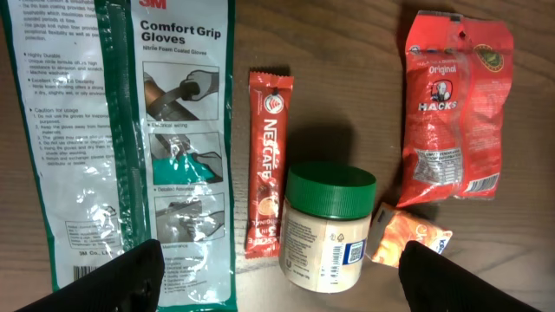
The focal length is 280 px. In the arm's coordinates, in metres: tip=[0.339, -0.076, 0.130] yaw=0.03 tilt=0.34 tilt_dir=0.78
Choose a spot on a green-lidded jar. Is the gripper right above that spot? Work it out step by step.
Green-lidded jar: pixel (330, 193)
Going straight down, the gripper lands at: (234, 159)
Error right in the image: about 0.055 m
Error up in the image: about -0.010 m
Image right, in the arm's axes = (cos(yaw), sin(yaw)) = (cos(0.03), sin(0.03)) = (1.000, 0.030)
Image up, in the arm's axes = (-sin(yaw), cos(yaw)) = (-0.030, 1.000)
Move = error right * image right + error up * image up = 0.055 * (1.000, 0.030) + (-0.010) * (-0.030, 1.000) = (0.055, -0.008) m
Goal = tip + move = (0.339, -0.076) + (0.055, -0.008) = (0.394, -0.084) m
Length of the move = sqrt(0.055^2 + (-0.008)^2) = 0.056 m
Lined up (within 0.02 m)? 0.056 >= 0.02, so no
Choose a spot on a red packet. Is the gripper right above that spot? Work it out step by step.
Red packet: pixel (270, 87)
Going straight down, the gripper lands at: (234, 159)
Error right in the image: about 0.027 m
Error up in the image: about 0.057 m
Image right, in the arm's axes = (cos(yaw), sin(yaw)) = (cos(0.03), sin(0.03)) = (1.000, 0.030)
Image up, in the arm's axes = (-sin(yaw), cos(yaw)) = (-0.030, 1.000)
Move = error right * image right + error up * image up = 0.027 * (1.000, 0.030) + 0.057 * (-0.030, 1.000) = (0.025, 0.058) m
Goal = tip + move = (0.339, -0.076) + (0.025, 0.058) = (0.364, -0.018) m
Length of the move = sqrt(0.025^2 + 0.058^2) = 0.063 m
Lined up (within 0.02 m)? 0.063 >= 0.02, so no
